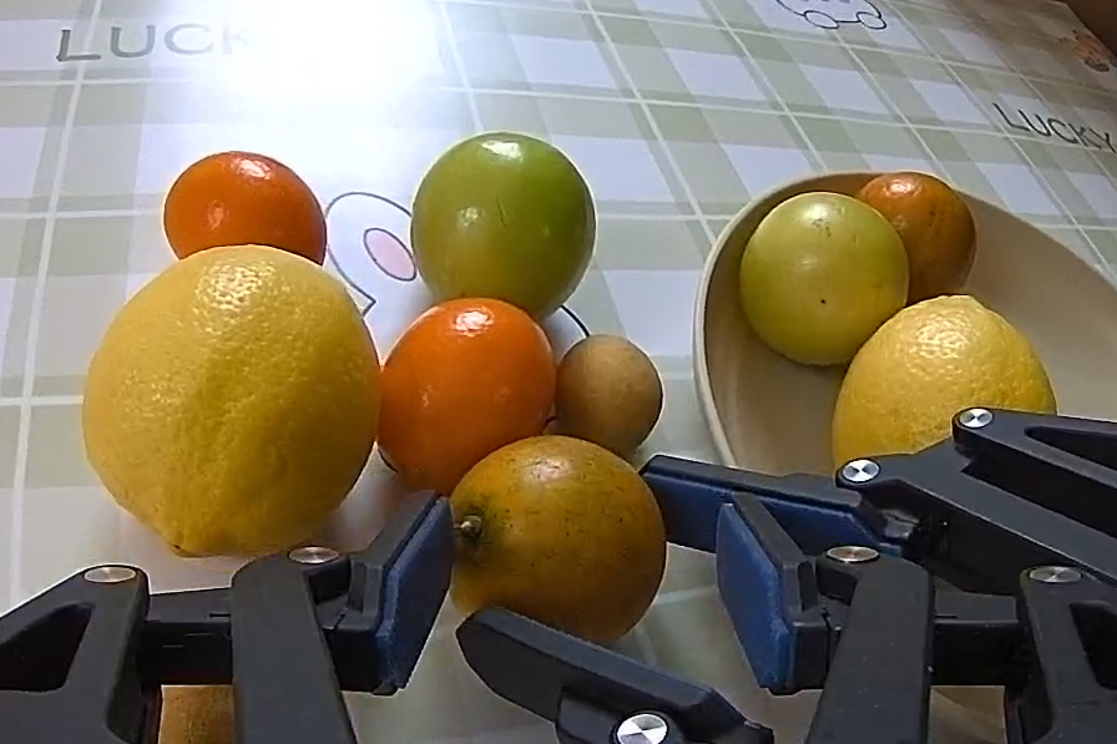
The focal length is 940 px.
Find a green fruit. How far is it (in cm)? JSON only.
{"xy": [503, 226], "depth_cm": 21.3}
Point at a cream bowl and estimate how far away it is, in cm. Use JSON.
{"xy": [1098, 325], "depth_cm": 28.7}
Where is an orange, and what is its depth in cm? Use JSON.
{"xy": [562, 525], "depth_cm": 15.8}
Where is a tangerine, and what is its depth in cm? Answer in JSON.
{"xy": [244, 203], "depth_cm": 20.4}
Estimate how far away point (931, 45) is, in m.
0.455
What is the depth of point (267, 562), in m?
0.101
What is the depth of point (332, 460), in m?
0.157
